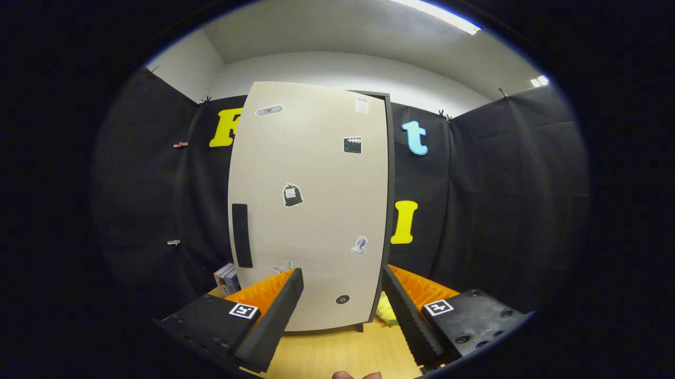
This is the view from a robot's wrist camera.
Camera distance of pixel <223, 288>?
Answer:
That's 17.5 in.
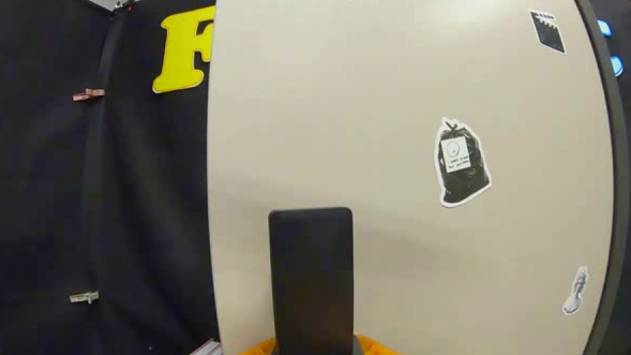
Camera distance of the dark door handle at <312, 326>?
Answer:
That's 4.7 in.
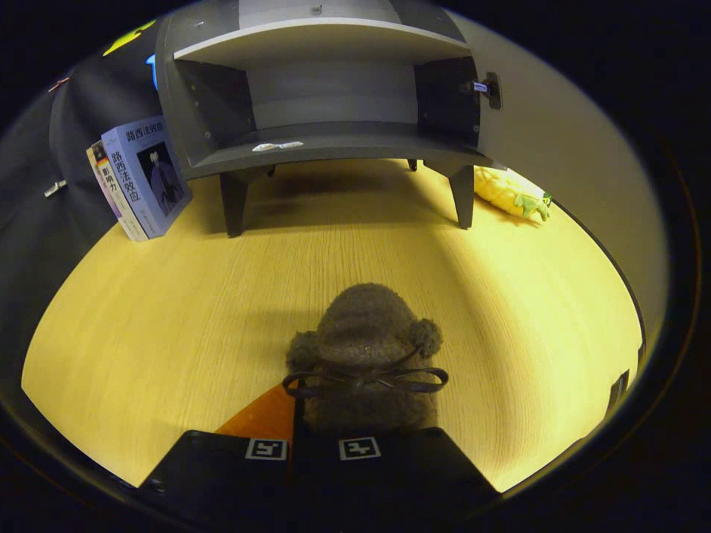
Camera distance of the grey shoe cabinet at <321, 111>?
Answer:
That's 16.2 in.
